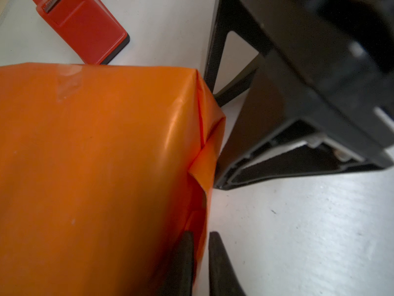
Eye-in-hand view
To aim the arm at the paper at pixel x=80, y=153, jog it 6.1 cm left and 4.7 cm up.
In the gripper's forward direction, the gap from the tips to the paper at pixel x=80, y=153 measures 1.4 cm.
